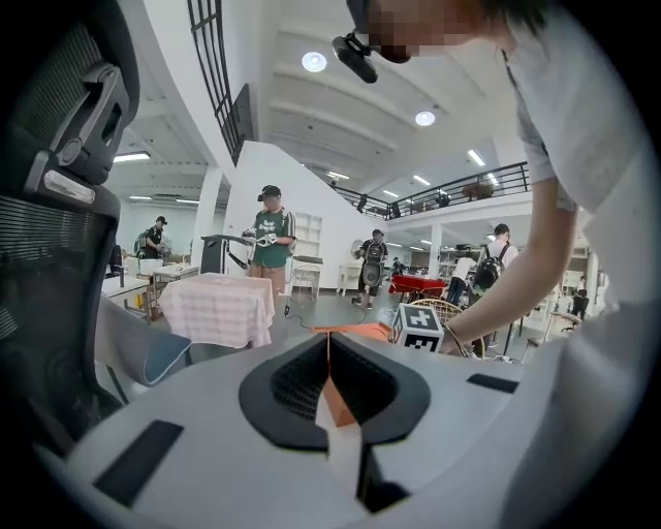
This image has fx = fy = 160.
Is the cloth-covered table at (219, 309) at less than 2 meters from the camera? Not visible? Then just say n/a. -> yes
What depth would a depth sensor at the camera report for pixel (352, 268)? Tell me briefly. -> Roughly 3.69 meters.
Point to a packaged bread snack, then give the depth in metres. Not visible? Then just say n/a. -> n/a
